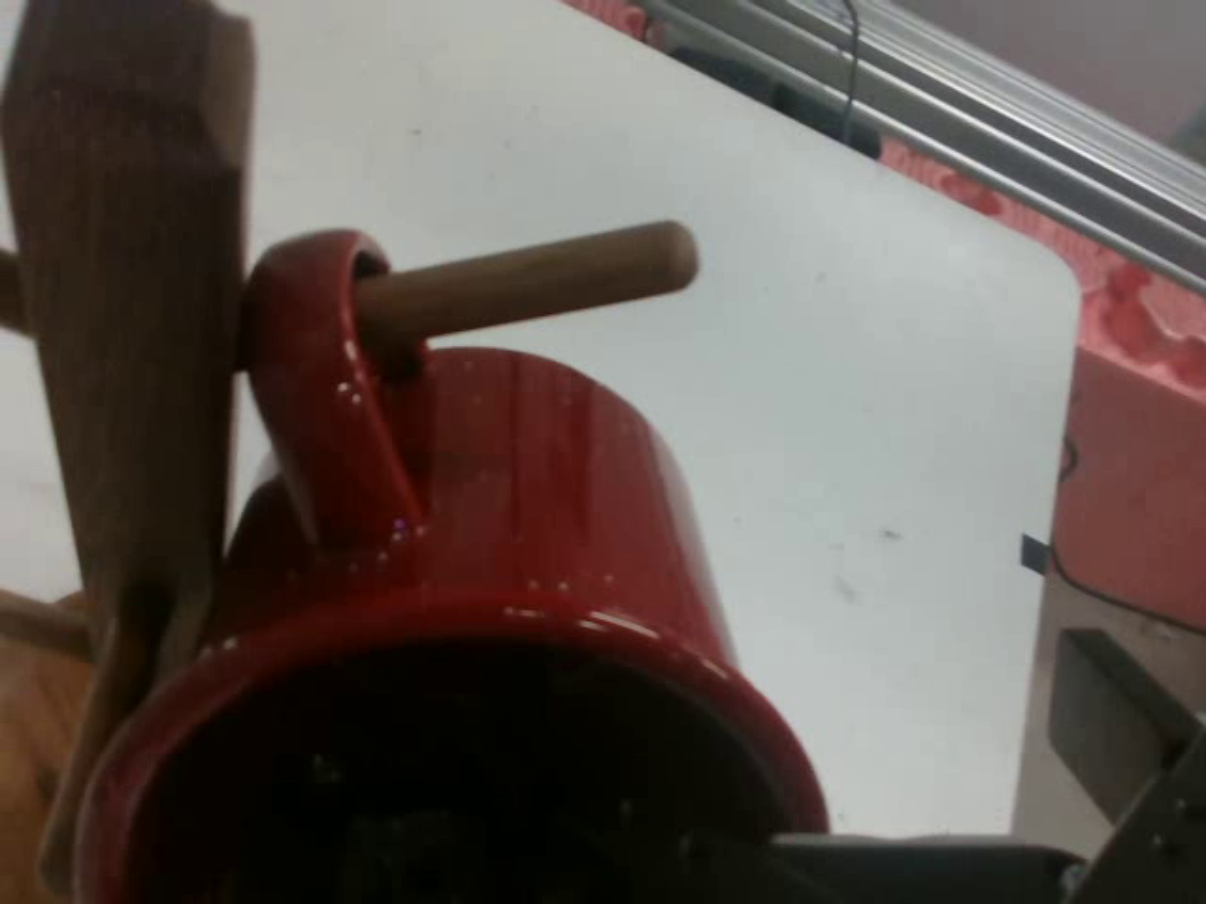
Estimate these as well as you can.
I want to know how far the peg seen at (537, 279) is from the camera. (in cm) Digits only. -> 13.7
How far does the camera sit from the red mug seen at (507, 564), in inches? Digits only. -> 5.6
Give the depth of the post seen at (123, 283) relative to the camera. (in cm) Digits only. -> 12.6
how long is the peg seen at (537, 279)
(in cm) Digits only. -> 4.4
